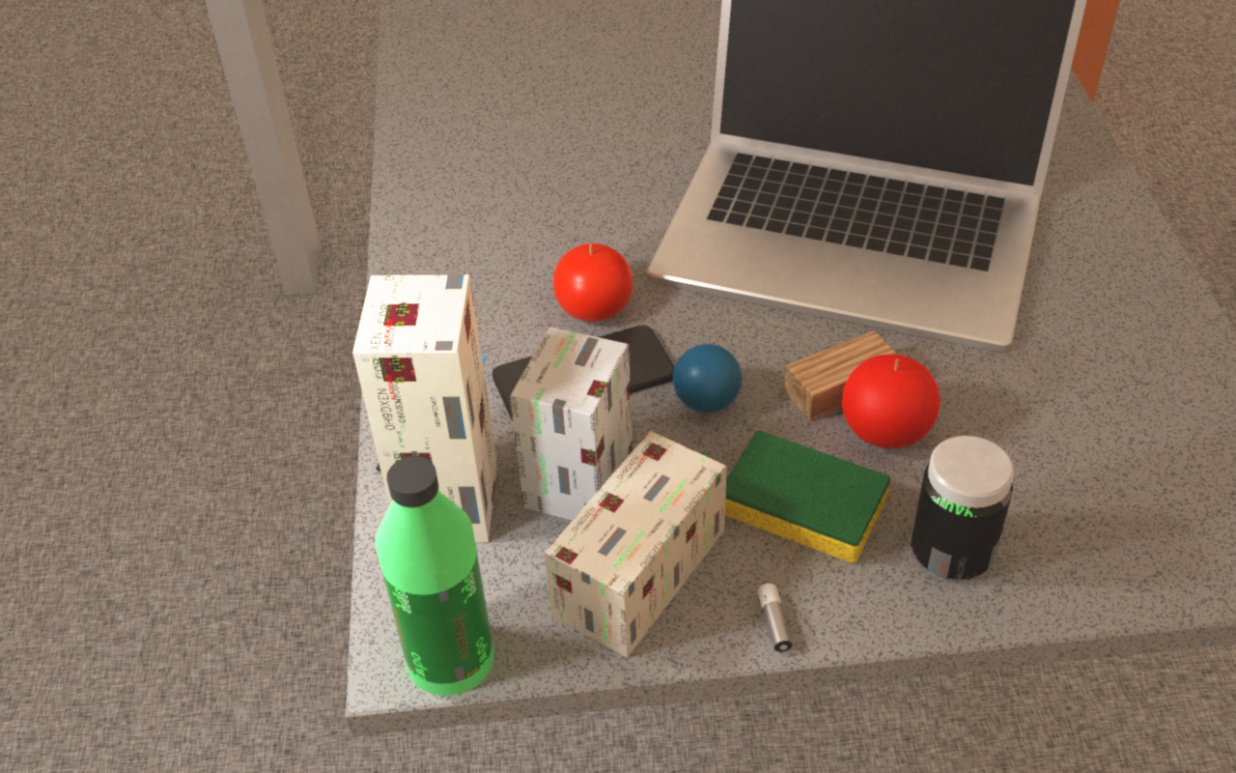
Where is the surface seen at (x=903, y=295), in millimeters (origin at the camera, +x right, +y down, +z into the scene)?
(252, -81, 1190)

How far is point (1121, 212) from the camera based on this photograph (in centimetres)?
128.1

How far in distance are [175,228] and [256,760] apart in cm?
124.0

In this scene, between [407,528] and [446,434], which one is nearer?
[407,528]

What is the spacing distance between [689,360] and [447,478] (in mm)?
229

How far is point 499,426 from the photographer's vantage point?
1.109 meters

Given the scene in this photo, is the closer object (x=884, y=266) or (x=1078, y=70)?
(x=884, y=266)

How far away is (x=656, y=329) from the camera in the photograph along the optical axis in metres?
1.185

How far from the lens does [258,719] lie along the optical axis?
1888 mm

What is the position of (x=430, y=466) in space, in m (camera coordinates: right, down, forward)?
(-0.114, 0.048, 0.817)

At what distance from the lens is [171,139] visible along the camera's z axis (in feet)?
9.512

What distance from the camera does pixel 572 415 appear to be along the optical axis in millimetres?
949

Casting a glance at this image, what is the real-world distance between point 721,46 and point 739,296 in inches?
10.70

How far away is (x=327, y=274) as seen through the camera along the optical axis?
256.4cm

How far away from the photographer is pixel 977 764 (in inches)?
71.02

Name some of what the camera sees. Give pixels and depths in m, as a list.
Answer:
- laptop (877,161): 1.319 m

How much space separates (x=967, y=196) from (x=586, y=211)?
1.197 feet

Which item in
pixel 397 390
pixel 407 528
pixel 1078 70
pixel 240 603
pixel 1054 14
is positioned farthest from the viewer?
pixel 1078 70
